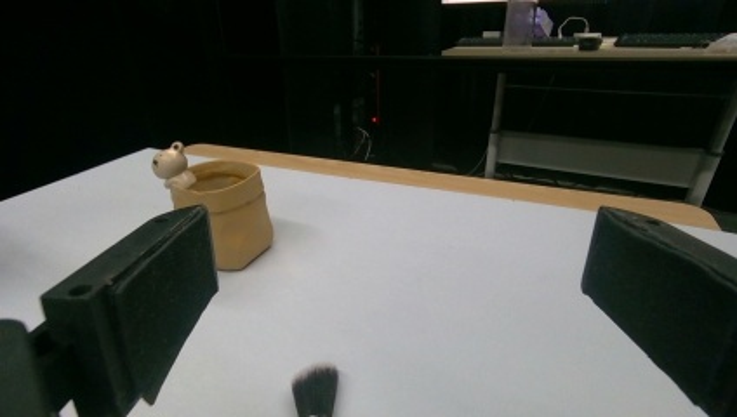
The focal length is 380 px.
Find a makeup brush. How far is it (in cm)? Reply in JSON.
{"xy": [315, 381], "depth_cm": 21.7}
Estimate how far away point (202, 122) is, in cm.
155.5
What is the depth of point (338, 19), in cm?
179.1
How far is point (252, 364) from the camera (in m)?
0.238
